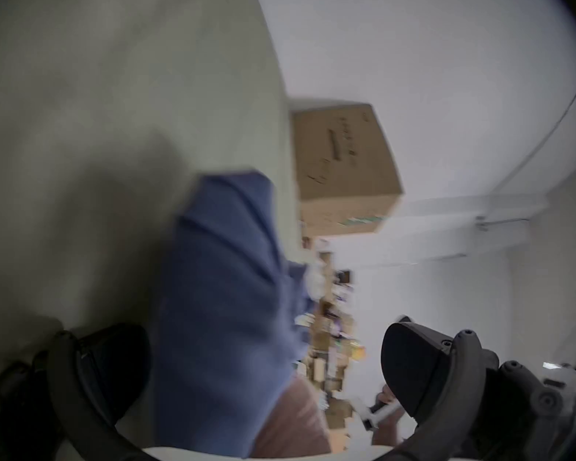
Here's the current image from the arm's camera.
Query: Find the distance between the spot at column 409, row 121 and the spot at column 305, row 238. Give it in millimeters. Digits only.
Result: 1058
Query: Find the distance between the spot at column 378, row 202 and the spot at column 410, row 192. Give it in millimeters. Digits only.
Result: 1438
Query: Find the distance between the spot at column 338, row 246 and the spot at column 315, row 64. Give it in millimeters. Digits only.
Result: 2599
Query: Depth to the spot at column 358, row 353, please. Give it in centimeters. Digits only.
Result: 262.0
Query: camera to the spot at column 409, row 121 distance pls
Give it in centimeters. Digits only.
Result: 111.0
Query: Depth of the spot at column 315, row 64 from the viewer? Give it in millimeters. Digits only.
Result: 798
